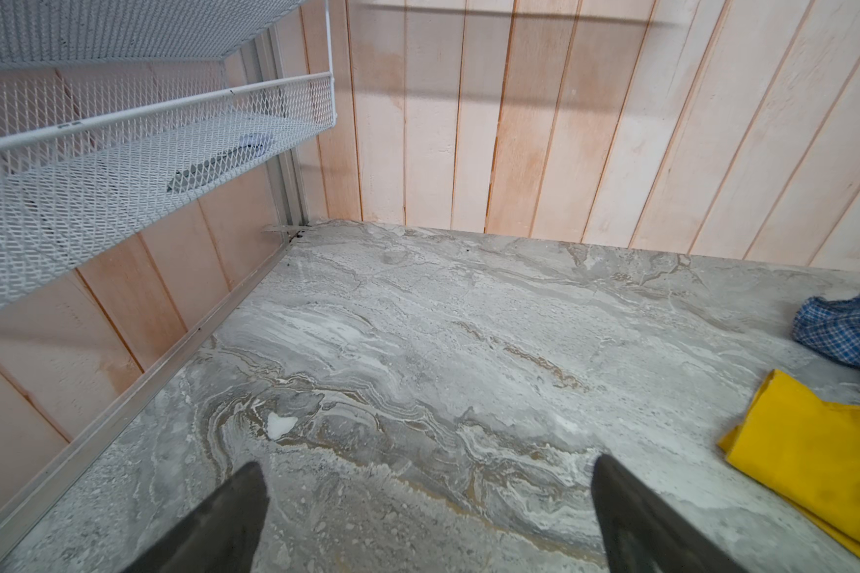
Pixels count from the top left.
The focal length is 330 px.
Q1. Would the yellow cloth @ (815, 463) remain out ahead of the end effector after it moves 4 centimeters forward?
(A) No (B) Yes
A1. B

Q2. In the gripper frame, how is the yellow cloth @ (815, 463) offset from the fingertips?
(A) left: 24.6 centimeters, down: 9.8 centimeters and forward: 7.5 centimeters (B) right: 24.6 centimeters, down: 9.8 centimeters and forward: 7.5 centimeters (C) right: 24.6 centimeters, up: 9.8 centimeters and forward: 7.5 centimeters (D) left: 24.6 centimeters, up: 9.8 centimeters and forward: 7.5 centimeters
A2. B

